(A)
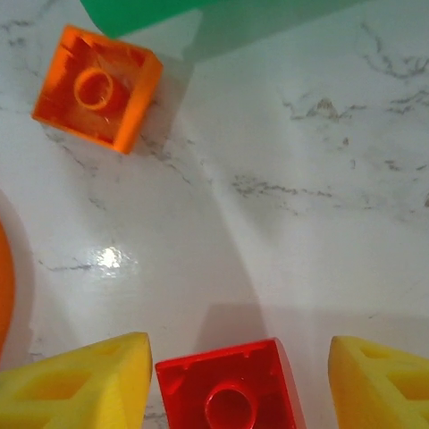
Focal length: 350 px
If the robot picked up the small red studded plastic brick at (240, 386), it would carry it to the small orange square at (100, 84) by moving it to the left in the frame.
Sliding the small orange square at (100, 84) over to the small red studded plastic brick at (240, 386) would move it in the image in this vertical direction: down.
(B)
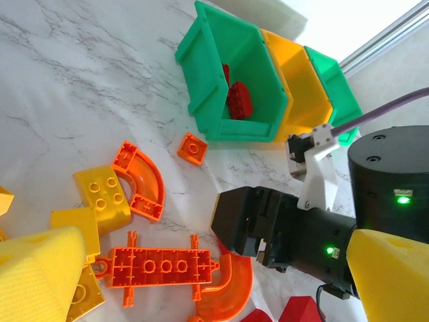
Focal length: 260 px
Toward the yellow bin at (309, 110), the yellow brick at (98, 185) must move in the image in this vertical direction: up.
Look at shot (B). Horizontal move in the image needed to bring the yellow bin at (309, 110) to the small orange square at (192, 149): left.
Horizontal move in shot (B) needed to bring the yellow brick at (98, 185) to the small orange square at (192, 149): right.
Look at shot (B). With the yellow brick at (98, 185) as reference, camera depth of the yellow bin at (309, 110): farther.
